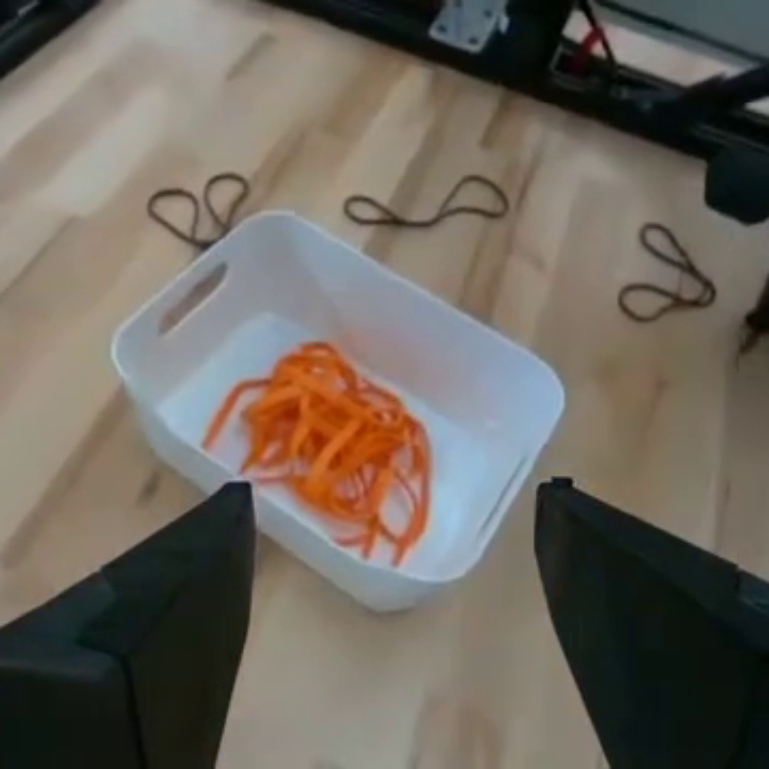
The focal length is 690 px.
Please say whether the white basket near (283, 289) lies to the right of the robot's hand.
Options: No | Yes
No

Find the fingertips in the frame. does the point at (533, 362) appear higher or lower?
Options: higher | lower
higher

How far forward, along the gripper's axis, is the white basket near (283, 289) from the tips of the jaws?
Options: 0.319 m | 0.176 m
0.319 m

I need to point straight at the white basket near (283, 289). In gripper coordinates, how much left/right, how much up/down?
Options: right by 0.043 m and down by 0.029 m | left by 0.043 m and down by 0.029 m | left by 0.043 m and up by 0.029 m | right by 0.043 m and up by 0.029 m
left by 0.043 m and down by 0.029 m

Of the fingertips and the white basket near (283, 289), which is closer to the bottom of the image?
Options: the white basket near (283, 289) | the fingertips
the fingertips

